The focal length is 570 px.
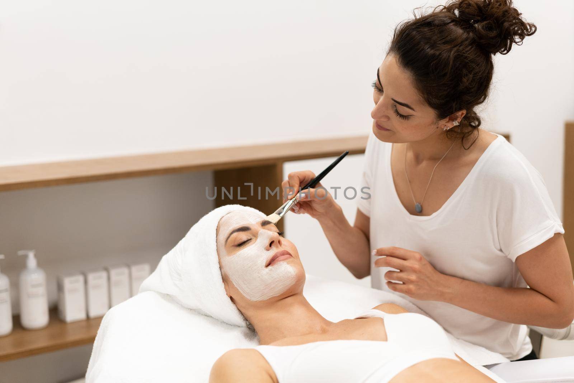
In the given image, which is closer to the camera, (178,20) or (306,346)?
(306,346)

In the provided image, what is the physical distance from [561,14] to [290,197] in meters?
2.26

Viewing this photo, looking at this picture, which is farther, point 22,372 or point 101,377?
point 22,372

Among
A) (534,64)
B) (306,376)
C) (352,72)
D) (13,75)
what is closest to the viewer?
(306,376)

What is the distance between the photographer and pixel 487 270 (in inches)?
52.2

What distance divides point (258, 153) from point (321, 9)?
2.38ft

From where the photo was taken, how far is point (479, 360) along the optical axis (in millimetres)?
1317

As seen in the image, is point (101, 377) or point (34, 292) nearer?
point (101, 377)

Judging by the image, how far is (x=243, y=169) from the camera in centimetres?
212

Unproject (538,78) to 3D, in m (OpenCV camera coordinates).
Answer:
(1.29, -0.58, 2.95)

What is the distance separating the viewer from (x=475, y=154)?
4.24 feet

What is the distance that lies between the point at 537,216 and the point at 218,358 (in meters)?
0.73

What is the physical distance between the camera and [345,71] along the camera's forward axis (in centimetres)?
246

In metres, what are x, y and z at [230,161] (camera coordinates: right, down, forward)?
(-0.19, -0.10, 1.91)

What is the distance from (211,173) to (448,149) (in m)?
1.13

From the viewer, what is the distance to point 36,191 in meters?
1.95

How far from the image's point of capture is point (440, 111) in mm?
1218

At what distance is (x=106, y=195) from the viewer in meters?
2.06

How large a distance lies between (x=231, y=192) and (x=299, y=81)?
551 mm

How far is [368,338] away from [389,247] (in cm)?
23

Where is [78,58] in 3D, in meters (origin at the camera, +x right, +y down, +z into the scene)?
(-0.69, -0.44, 1.91)

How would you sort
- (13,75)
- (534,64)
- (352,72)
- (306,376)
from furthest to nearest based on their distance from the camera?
(534,64)
(352,72)
(13,75)
(306,376)

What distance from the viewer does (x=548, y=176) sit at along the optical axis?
3090mm
